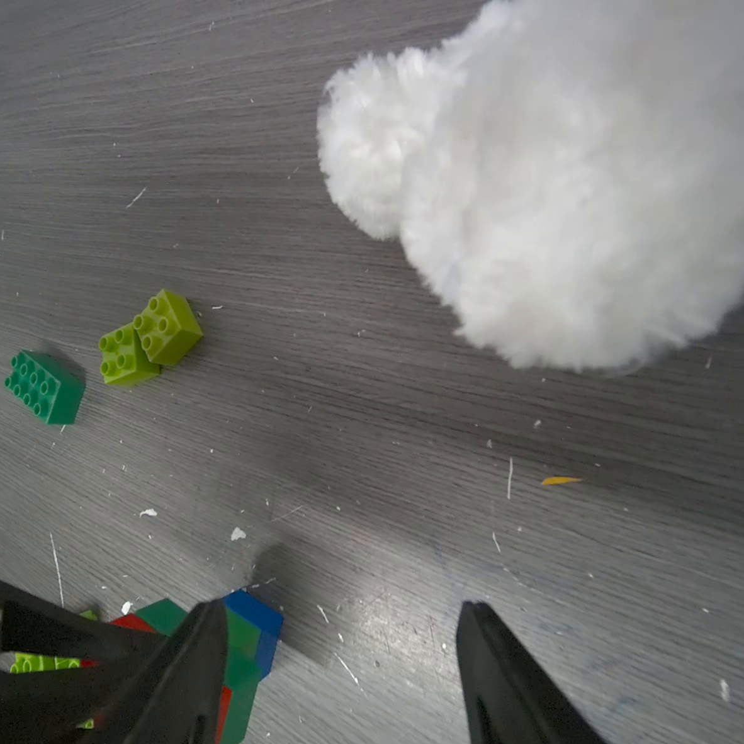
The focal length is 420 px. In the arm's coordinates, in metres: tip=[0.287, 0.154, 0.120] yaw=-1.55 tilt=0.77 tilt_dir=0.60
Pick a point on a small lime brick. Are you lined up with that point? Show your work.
Small lime brick: pixel (167, 328)
Where the gripper would land, going straight down: (465, 537)
Error right in the picture ≈ -0.169 m
Error up in the picture ≈ 0.104 m
Picture right, in the arm's axes = (cos(yaw), sin(yaw)) = (cos(-1.55), sin(-1.55)) = (0.021, -1.000)
Picture up, in the arm's axes = (-sin(yaw), cos(yaw)) = (1.000, 0.021)
Move = error right × picture right + error up × picture up = -0.169 × (0.021, -1.000) + 0.104 × (1.000, 0.021) = (0.100, 0.171) m
Target = tip + move = (0.287, 0.154) + (0.100, 0.171) = (0.387, 0.325) m
Length of the move = √(0.100² + 0.171²) = 0.198 m
Lined up (within 0.02 m)? 0.198 ≥ 0.02, so no
